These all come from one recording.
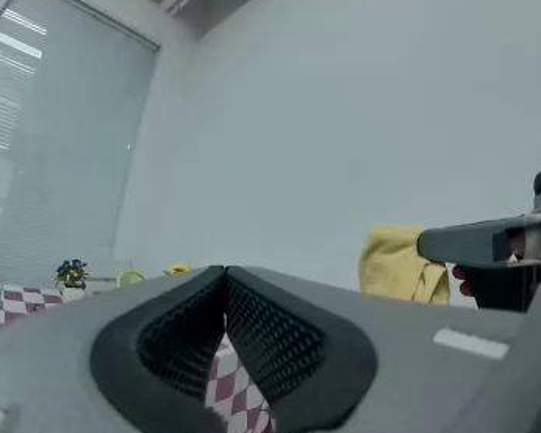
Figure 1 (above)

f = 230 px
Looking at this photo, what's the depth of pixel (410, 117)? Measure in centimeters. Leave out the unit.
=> 67.4
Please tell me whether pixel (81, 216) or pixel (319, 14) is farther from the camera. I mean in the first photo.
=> pixel (81, 216)
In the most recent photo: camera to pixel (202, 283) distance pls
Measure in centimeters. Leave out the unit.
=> 9.7
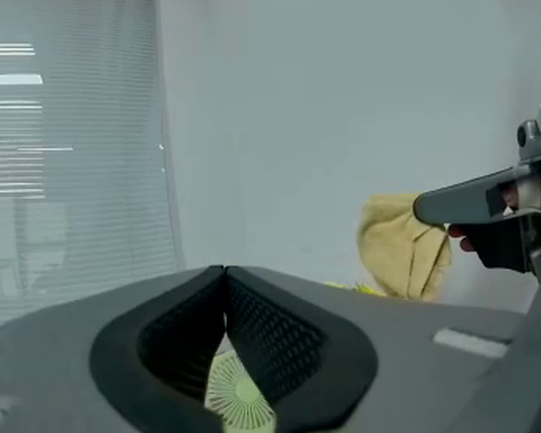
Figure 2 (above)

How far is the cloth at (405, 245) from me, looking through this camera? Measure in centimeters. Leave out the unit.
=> 21.9
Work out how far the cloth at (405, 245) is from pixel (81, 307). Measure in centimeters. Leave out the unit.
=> 24.2
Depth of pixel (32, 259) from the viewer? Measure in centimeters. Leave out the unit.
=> 51.7
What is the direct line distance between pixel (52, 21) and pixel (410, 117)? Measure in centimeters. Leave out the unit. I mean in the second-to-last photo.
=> 189.4
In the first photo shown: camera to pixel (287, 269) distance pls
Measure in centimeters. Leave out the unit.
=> 88.0
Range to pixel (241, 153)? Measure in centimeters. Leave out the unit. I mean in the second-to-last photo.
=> 108.0
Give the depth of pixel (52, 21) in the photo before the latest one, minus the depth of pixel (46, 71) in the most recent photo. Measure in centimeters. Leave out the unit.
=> 17.9
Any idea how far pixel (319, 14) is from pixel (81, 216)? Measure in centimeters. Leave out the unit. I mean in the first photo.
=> 164.4
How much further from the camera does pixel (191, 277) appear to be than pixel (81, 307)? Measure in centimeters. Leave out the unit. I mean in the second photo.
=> 3.6
